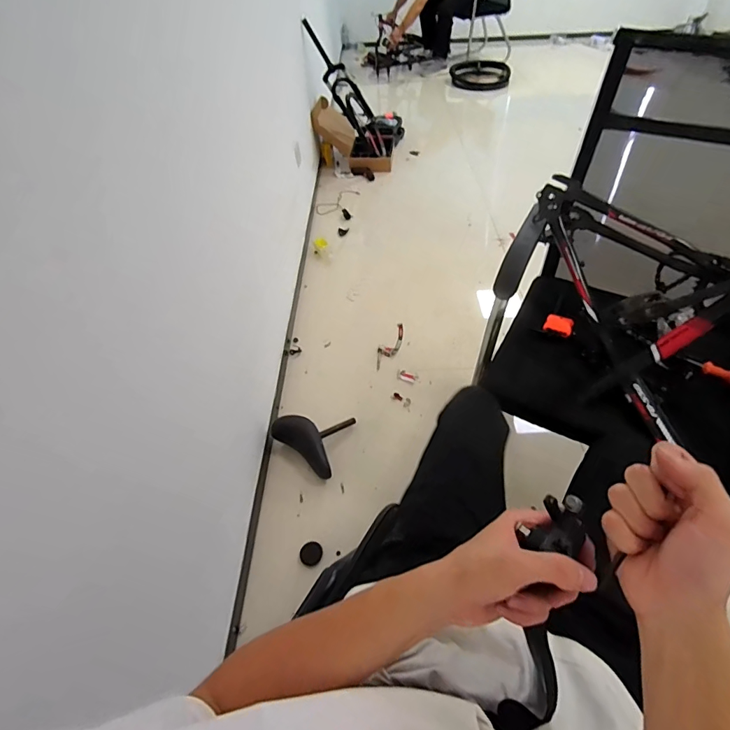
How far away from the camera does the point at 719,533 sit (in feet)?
0.84

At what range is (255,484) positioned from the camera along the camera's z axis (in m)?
1.14

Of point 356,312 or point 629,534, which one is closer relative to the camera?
point 629,534

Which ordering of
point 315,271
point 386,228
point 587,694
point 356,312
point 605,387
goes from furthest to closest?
point 386,228
point 315,271
point 356,312
point 605,387
point 587,694

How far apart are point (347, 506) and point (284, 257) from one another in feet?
3.04

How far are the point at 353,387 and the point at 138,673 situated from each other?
0.87 meters

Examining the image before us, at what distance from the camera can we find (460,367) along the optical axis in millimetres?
1417

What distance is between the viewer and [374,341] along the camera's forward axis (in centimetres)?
152.5

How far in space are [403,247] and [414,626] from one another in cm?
172.6

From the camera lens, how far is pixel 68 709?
0.95 meters

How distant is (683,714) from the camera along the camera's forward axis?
0.878ft

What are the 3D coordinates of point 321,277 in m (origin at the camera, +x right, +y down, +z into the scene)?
(-0.185, -0.380, 1.798)

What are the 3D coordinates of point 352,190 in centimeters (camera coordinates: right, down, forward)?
(-7.0, -97.5, 230.5)

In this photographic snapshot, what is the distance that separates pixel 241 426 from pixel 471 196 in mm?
1664

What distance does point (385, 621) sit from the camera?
35.1 cm

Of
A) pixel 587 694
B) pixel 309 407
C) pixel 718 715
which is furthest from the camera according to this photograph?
pixel 309 407

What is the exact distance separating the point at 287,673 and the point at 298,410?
100.9 cm

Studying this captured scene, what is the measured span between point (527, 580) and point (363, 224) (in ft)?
6.44

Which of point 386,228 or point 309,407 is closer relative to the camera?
point 309,407

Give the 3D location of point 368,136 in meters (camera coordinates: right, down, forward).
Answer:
(0.024, -1.352, 2.418)

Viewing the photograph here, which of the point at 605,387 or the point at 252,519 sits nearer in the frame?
the point at 605,387

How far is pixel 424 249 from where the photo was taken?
6.119ft

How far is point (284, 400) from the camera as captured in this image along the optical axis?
137.8 centimetres
